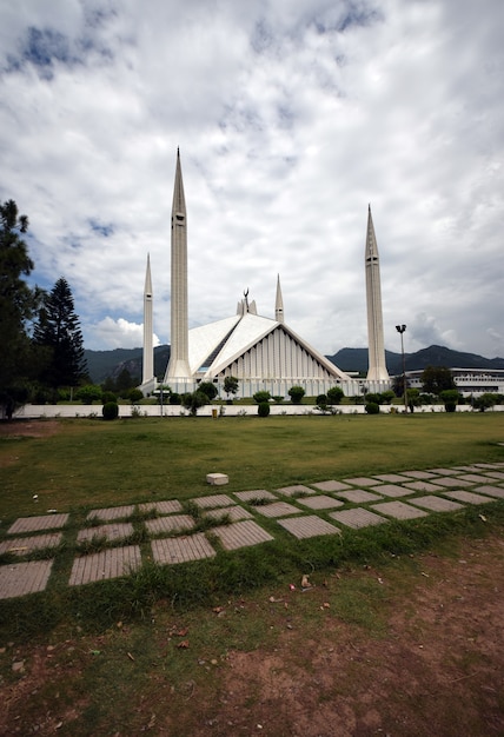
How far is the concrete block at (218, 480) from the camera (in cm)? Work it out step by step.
Edges: (206, 479), (229, 479)
Physical size ≈ 26.3 cm
Size in the image = 229 − 206 = 23 px
Focal length ≈ 370 px
Depth = focal length × physical size / size in the image = 370 × 26.3 / 23 = 423.1 cm
